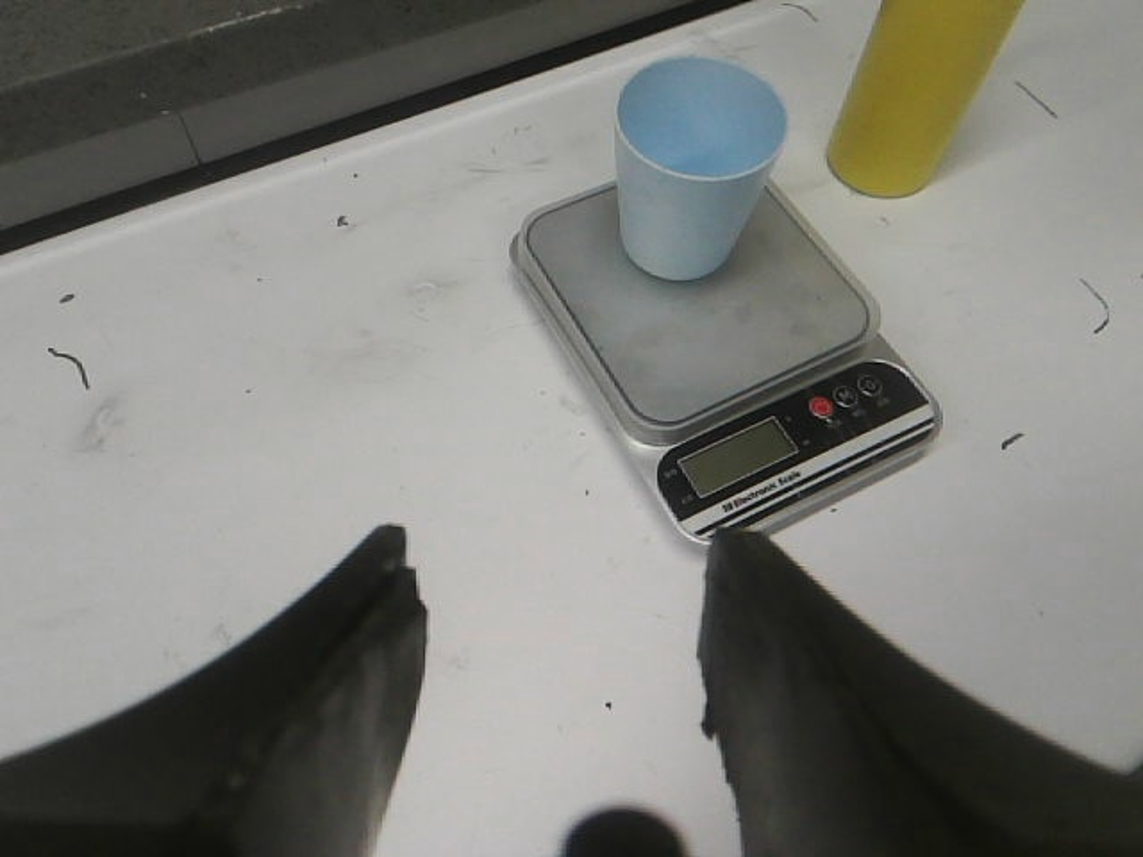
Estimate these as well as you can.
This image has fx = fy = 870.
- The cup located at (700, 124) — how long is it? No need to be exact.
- Around 10 cm.
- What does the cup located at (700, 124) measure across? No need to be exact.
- Around 7 cm.
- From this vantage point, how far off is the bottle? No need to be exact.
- Around 43 cm.
